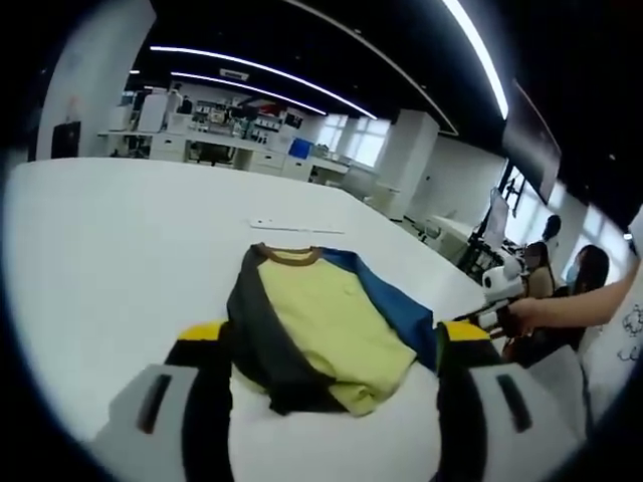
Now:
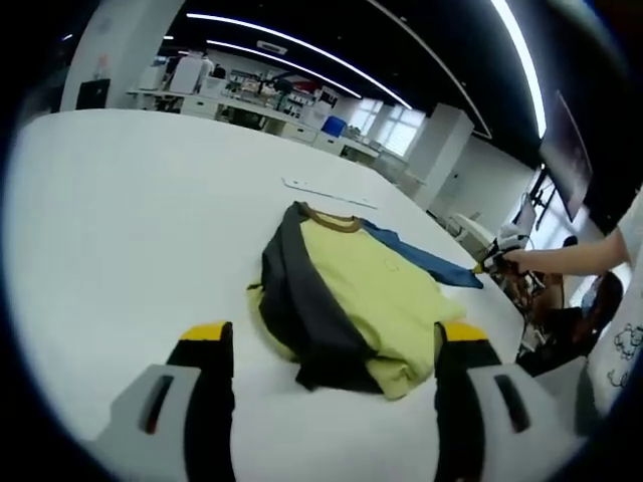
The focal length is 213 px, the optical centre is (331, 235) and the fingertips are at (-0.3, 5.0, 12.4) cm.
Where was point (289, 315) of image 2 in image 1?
[252, 356]
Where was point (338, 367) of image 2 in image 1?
[303, 394]
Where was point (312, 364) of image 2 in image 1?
[278, 394]
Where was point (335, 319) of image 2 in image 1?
[291, 357]
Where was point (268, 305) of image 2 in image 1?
[234, 348]
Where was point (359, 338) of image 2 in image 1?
[314, 371]
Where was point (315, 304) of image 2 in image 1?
[273, 344]
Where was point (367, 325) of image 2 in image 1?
[321, 358]
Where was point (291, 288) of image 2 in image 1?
[251, 333]
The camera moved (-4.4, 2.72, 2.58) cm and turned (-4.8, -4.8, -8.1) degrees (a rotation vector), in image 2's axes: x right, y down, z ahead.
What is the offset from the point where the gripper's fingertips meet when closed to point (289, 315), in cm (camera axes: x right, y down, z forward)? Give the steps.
Match in image 1: (252, 356)
Lens distortion: too large to triangulate
Depth ≈ 17.7 cm
Right of the camera ≈ -3.7 cm
Down from the camera ≈ 7.1 cm
From the fingertips = (right, down, depth) - fingertips = (-3.7, 7.1, 17.7) - (-0.3, 5.0, 12.4) = (-3.4, 2.1, 5.3) cm
Is that point where the fingertips would close? no
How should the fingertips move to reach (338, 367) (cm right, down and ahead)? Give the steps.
Match in image 1: (303, 394)
Lens distortion: too large to triangulate
Depth ≈ 15.8 cm
Right of the camera ≈ 0.6 cm
Down from the camera ≈ 11.3 cm
From the fingertips = (right, down, depth) - fingertips = (0.6, 11.3, 15.8) - (-0.3, 5.0, 12.4) = (0.9, 6.3, 3.4) cm
Is that point where the fingertips would close? no
